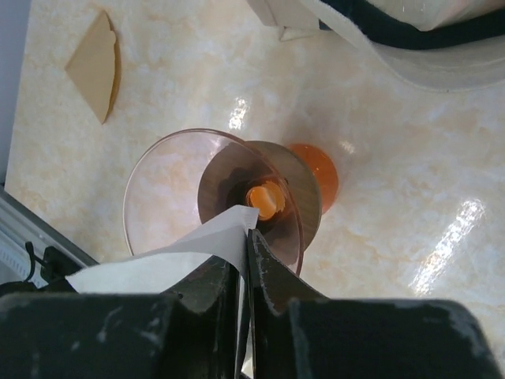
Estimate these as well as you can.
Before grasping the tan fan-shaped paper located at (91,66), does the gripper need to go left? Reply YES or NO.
YES

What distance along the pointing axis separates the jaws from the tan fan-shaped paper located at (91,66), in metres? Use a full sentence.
For the fingertips to be even with the tan fan-shaped paper located at (91,66), the arm must advance 0.358 m.

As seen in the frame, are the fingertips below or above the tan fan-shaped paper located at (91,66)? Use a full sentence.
The fingertips appear below the tan fan-shaped paper located at (91,66) in the frame.

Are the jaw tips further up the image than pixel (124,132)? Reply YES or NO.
NO.

